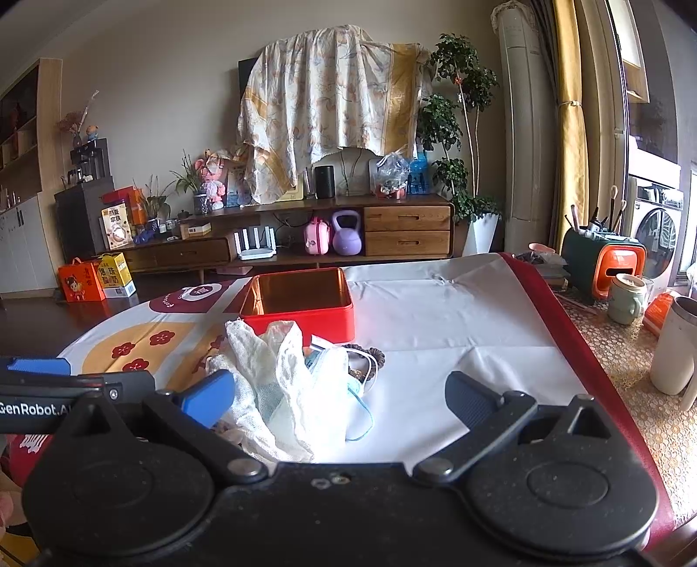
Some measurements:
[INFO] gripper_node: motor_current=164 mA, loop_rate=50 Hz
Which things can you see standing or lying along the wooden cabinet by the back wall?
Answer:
There is a pink stuffed toy, a white router, a purple kettlebell, a small pink bag, a black cylinder and some plants.
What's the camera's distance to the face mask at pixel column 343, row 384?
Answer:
0.35 m
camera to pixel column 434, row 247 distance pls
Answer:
1.81 m
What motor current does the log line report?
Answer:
164 mA
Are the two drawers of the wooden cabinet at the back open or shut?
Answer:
Both drawers are shut.
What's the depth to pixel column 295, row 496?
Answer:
0.05 m
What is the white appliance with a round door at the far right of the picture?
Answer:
A washing machine
